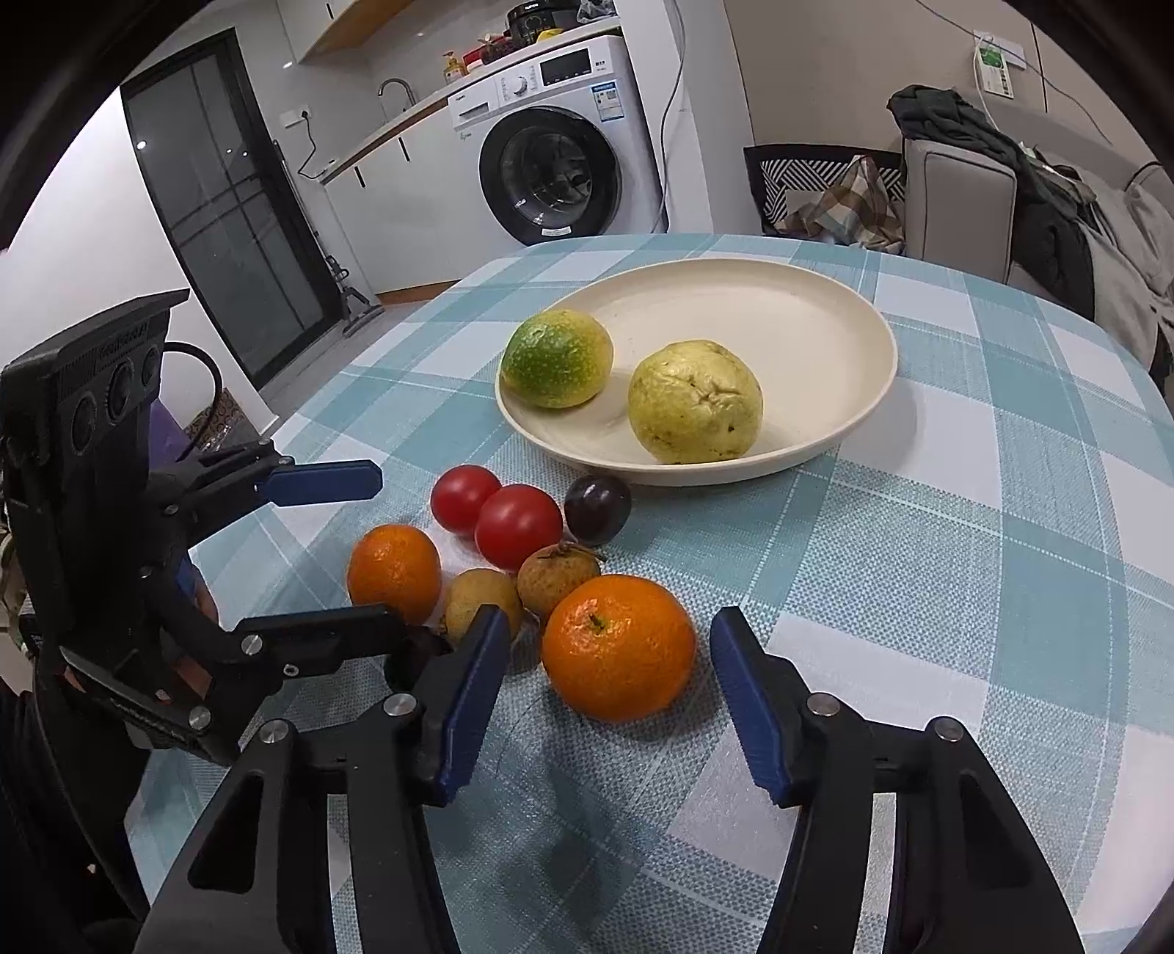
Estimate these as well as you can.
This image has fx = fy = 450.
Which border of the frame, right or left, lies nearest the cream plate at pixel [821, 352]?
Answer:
Right.
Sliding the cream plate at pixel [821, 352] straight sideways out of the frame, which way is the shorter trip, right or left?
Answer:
Right.
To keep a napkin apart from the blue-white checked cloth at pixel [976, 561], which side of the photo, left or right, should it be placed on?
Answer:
Left.
